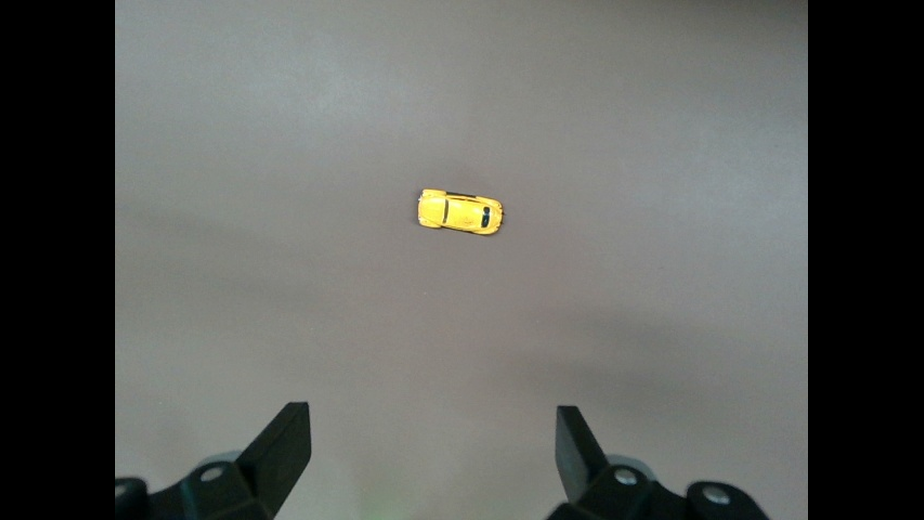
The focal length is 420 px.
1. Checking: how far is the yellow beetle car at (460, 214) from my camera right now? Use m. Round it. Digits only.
0.52
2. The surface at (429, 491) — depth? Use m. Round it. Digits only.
0.63
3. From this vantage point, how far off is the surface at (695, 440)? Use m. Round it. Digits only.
0.58
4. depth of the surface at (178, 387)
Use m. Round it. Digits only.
0.62
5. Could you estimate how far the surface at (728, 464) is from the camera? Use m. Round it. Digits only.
0.59
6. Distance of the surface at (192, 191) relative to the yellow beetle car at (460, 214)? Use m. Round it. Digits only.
0.37
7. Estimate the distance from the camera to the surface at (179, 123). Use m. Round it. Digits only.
0.55
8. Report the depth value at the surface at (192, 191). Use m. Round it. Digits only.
0.57
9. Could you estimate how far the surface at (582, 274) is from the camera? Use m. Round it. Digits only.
0.56
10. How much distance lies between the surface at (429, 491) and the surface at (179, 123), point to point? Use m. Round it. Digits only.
0.63
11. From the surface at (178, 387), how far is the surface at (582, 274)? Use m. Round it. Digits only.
0.61
